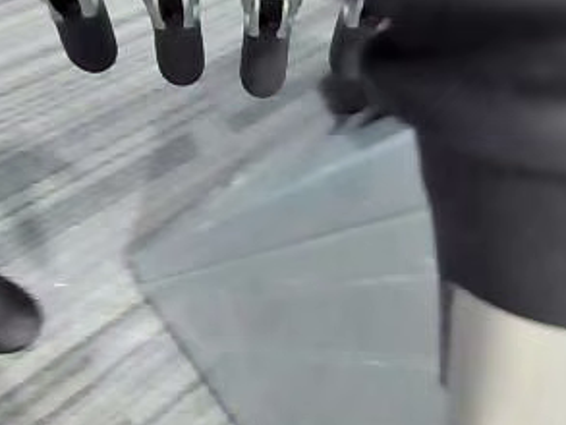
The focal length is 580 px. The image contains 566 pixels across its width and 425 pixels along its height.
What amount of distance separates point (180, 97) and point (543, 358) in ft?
2.11

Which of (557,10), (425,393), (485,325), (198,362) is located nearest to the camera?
(557,10)

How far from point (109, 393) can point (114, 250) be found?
142mm

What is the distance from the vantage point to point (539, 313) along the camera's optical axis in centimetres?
7.2

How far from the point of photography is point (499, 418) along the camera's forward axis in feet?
0.28

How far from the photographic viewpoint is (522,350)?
0.08m

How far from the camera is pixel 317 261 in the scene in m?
0.29

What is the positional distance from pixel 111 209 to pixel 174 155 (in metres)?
0.10

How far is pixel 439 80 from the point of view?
6.2 centimetres

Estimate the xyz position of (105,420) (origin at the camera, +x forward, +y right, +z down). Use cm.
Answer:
(56.8, -17.5, 20.2)

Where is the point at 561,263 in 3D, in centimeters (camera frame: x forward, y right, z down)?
(6.7, 3.1, 0.6)

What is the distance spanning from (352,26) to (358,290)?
0.13m

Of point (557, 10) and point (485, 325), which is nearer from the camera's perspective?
point (557, 10)

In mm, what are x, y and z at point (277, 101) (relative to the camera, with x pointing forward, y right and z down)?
(739, -10, -142)

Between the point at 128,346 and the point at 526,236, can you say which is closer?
the point at 526,236

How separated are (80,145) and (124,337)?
208mm

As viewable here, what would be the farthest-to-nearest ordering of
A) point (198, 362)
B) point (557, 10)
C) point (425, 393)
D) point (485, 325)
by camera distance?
point (198, 362), point (425, 393), point (485, 325), point (557, 10)

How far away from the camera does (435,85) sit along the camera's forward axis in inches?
2.47

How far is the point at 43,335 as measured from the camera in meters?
0.56

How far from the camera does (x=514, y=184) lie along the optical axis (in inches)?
2.56

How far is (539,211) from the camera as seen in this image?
2.58 inches

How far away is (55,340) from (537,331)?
562 millimetres

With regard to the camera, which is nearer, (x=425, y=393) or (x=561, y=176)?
(x=561, y=176)
